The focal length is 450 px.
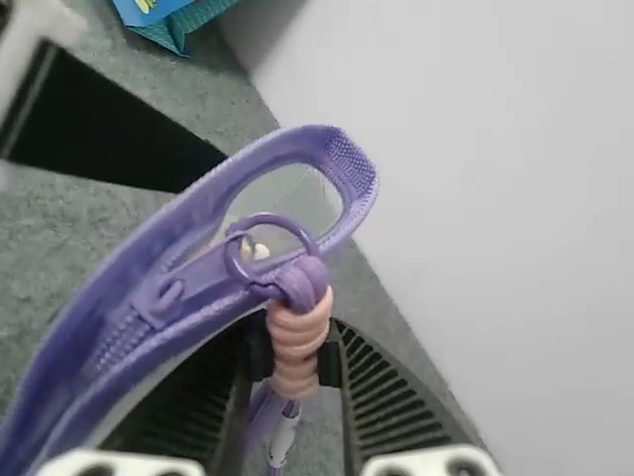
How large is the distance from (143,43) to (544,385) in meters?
0.534

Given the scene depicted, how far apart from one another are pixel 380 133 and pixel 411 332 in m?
0.221

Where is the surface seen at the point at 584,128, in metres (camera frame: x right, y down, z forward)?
(0.222, -0.095, 0.384)

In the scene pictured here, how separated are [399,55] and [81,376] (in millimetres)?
445

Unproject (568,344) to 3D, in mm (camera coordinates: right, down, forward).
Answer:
(230, 100, 426)

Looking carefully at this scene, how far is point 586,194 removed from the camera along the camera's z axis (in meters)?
0.393

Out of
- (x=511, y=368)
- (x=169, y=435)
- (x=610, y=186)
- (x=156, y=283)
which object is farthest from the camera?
(x=511, y=368)

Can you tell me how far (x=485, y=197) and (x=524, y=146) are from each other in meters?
0.060

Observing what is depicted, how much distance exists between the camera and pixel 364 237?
0.544 meters

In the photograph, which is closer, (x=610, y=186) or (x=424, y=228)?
(x=610, y=186)

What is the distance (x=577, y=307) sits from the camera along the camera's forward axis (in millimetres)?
414

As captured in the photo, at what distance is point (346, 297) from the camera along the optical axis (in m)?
0.440

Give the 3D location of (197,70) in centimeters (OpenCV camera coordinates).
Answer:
(-14.2, -18.6, 49.6)

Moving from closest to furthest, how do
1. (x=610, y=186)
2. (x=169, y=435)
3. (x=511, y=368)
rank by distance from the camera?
1. (x=169, y=435)
2. (x=610, y=186)
3. (x=511, y=368)

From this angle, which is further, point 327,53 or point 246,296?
point 327,53

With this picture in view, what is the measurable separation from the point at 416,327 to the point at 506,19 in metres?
0.330

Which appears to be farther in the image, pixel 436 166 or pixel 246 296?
pixel 436 166

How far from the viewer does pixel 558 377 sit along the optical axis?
437mm

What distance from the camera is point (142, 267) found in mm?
104

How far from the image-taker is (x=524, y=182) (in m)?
0.421

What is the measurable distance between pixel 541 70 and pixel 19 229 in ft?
1.387

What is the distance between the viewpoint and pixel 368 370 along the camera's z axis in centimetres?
10.1

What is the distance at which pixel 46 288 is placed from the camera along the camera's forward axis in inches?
10.69
